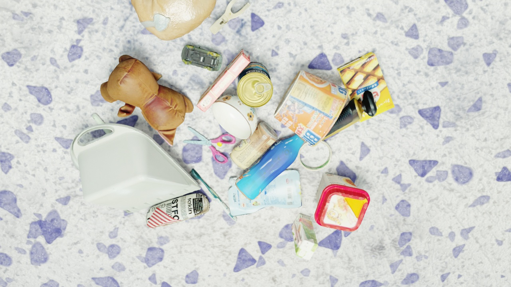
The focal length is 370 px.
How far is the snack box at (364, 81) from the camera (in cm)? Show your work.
Edge pixels: (355, 59), (379, 114)
Real size parallel to the image plane: about 13.9 cm
Size in the image = sqrt((379 - 355)^2 + (114 - 59)^2) = 60 px
Distance = focal length * real size / size in the image = 370 * 13.9 / 60 = 85.7 cm
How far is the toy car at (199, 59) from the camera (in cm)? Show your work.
Edge pixels: (181, 52), (221, 63)
Real size parallel to the image plane: about 9.2 cm
Size in the image = sqrt((221 - 181)^2 + (63 - 52)^2) = 41 px
Distance = focal length * real size / size in the image = 370 * 9.2 / 41 = 83.0 cm
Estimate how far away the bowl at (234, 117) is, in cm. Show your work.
Edge pixels: (215, 101), (254, 131)
Real size parallel to the image plane: about 11.3 cm
Size in the image = sqrt((254 - 215)^2 + (131 - 101)^2) = 49 px
Distance = focal length * real size / size in the image = 370 * 11.3 / 49 = 85.3 cm
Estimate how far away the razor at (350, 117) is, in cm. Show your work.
Edge pixels: (324, 137), (376, 112)
Real size parallel to the image plane: about 13.4 cm
Size in the image = sqrt((376 - 324)^2 + (137 - 112)^2) = 58 px
Distance = focal length * real size / size in the image = 370 * 13.4 / 58 = 85.5 cm
